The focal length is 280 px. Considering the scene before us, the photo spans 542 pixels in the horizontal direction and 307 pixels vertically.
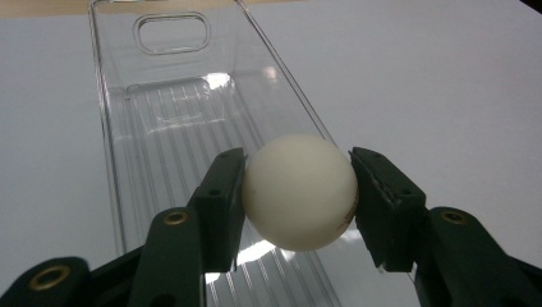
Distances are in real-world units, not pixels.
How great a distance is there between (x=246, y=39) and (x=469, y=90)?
0.849ft

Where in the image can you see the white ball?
[298,191]

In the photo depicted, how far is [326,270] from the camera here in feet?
0.57

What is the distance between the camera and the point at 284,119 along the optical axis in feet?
0.79

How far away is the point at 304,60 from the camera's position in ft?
0.96

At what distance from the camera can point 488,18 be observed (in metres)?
0.43

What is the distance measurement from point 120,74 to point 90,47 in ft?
0.20

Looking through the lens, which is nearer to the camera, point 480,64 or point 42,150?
point 42,150

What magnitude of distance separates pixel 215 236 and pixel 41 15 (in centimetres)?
32.5

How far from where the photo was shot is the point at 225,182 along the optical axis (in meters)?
0.08

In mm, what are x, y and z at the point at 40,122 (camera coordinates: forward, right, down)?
(202, -170, -23)

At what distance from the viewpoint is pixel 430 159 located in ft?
0.80

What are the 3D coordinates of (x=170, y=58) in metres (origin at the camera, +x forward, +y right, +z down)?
(0.239, -0.087, -0.083)

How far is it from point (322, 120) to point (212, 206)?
19.1 centimetres

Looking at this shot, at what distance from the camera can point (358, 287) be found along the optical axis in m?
0.17

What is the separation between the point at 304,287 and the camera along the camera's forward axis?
166mm

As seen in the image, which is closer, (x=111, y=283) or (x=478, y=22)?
(x=111, y=283)

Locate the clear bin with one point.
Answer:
(178, 128)

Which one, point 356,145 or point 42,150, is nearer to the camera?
point 42,150
